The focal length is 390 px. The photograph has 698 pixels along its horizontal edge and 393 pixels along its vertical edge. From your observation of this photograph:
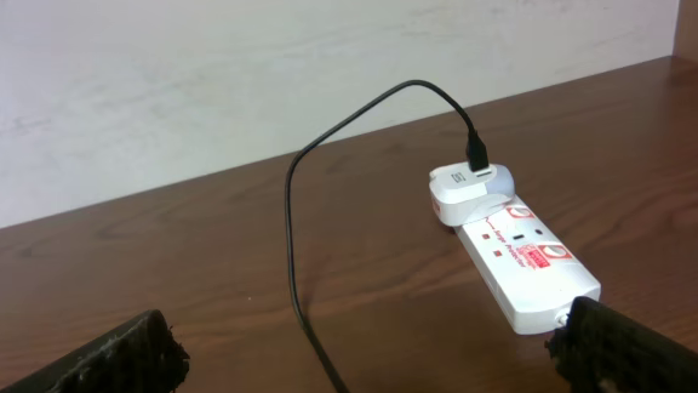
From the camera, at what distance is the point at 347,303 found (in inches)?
12.71

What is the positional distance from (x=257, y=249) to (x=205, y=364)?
0.134 metres

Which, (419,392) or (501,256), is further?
(501,256)

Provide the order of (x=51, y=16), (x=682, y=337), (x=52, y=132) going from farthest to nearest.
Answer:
(x=52, y=132) > (x=51, y=16) > (x=682, y=337)

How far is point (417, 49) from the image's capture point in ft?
1.847

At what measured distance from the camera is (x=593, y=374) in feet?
0.267

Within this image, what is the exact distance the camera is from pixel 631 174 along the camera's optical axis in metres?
0.376

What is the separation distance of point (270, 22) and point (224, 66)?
0.089 metres

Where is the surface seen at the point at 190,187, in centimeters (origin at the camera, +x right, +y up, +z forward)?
(-23.8, 1.4, 59.7)

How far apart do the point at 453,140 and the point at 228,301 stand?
337 mm

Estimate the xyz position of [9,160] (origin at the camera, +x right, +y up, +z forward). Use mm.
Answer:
(-506, 53, 592)

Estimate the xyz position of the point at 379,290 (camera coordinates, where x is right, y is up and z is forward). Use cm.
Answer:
(2.6, -7.8, 32.5)

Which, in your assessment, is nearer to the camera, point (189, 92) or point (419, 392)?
point (419, 392)

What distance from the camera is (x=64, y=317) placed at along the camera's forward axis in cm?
40.3

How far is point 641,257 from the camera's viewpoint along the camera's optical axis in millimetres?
291

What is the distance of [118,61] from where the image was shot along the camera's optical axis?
53.6cm

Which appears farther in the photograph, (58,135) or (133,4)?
(58,135)

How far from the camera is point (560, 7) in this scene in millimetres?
549

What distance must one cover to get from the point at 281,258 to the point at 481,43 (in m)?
0.423

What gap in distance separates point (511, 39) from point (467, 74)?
0.257ft

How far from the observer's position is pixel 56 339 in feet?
1.236

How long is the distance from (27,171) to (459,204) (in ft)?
2.112

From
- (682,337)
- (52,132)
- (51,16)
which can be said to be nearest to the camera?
(682,337)
